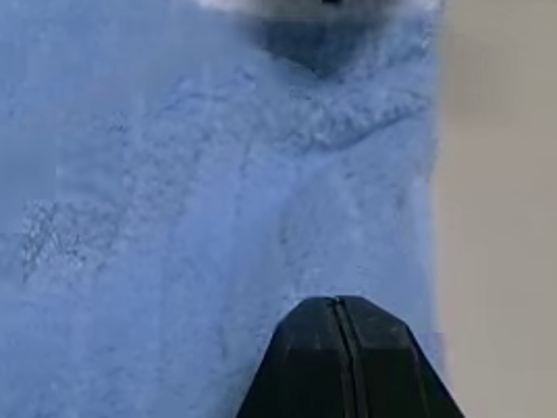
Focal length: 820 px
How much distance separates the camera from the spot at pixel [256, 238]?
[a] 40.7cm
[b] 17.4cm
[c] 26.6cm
b
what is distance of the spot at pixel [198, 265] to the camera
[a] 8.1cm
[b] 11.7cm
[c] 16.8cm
c
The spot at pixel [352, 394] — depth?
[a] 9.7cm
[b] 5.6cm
a
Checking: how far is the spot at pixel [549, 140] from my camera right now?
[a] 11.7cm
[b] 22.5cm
b
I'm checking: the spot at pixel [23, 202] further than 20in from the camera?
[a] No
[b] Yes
a
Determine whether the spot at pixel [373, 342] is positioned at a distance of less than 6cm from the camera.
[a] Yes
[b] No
b
